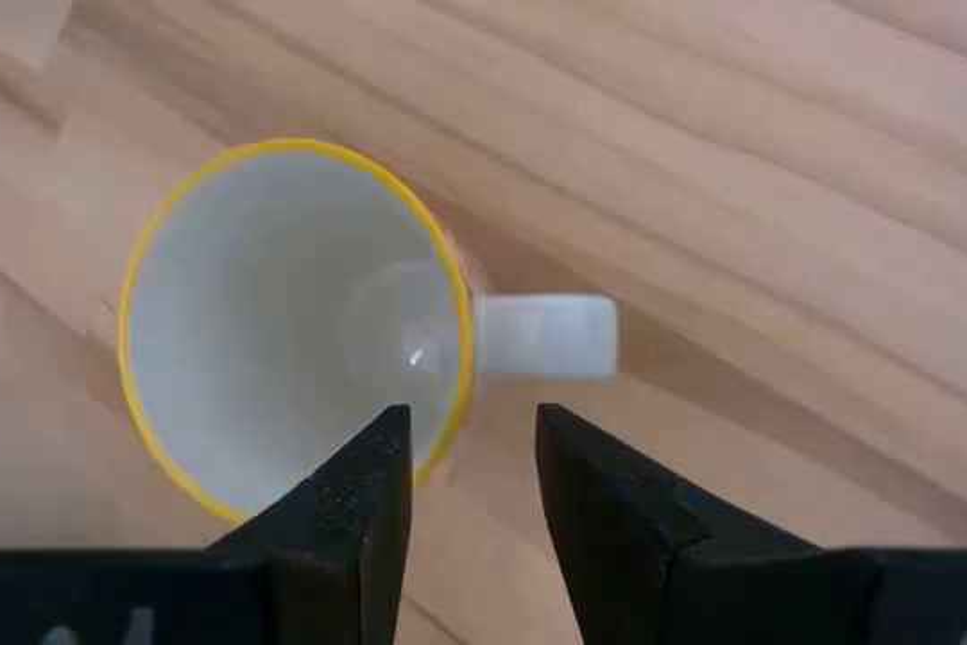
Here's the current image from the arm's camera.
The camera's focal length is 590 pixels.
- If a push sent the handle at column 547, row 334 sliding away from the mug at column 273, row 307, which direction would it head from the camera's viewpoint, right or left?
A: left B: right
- B
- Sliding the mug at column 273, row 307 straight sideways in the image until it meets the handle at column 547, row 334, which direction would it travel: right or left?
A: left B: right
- B
